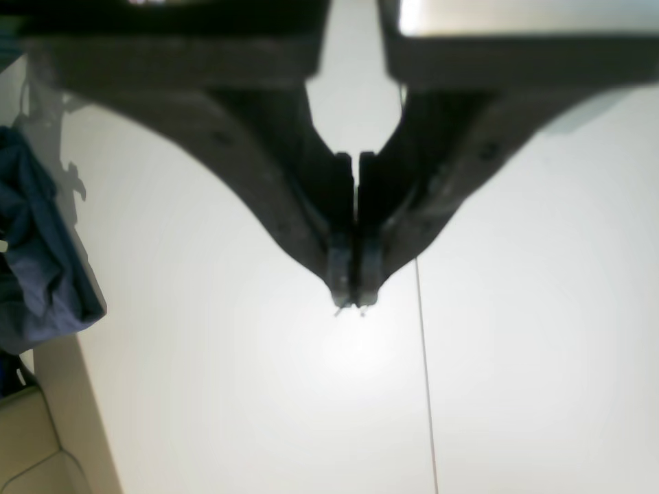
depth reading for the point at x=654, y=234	13.3 cm.
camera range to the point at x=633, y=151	13.1 cm.
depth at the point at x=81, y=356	45.4 cm.
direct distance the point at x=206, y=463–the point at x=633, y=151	39.5 cm.
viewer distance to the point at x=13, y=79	37.9 cm.
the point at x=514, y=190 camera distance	15.5 cm.
